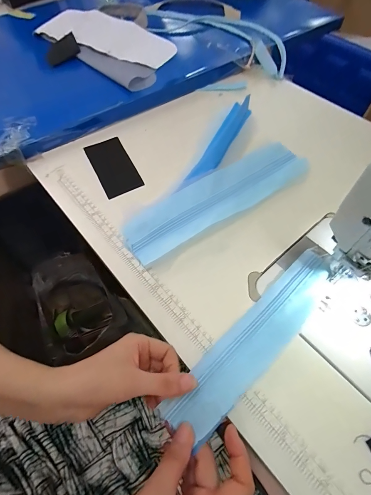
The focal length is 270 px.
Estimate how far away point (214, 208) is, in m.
0.40
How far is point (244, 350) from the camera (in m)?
0.31
